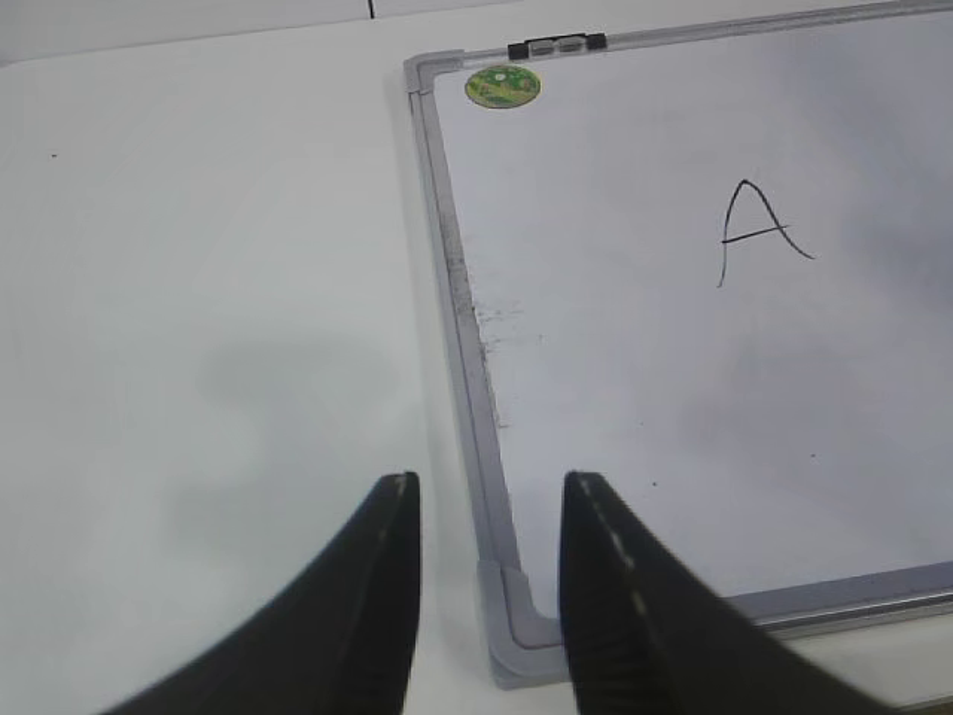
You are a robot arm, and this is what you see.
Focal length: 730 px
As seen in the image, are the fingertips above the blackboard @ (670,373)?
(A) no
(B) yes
A
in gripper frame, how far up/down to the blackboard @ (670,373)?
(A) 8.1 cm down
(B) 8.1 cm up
A
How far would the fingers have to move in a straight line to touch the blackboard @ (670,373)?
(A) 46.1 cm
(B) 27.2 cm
B
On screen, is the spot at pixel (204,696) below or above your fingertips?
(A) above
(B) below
B
